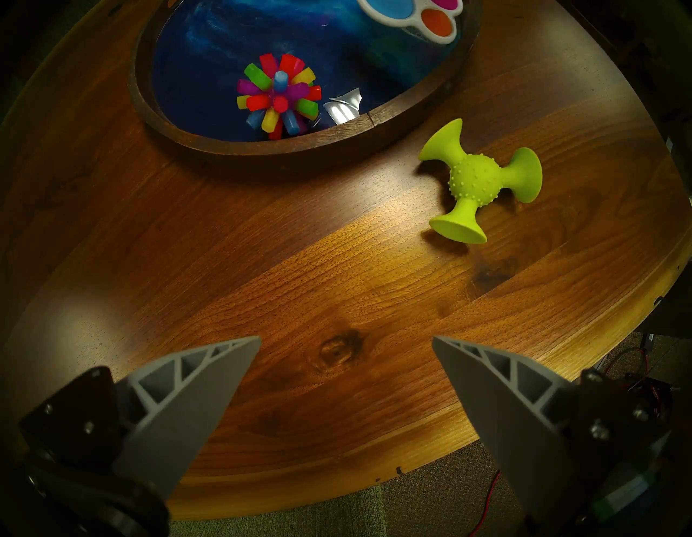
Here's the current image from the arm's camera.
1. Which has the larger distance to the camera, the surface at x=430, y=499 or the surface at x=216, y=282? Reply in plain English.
The surface at x=430, y=499 sits farther back.
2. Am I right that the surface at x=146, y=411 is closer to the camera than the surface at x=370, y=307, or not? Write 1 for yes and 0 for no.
1
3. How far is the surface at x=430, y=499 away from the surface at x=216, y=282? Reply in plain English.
48.6in
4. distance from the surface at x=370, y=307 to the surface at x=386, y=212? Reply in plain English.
approx 3.7in
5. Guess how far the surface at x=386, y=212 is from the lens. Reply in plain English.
I'd say 10.2in.
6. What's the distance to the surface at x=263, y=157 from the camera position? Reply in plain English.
Roughly 8.8in.
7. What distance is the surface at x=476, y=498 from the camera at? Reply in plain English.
35.7in or so.
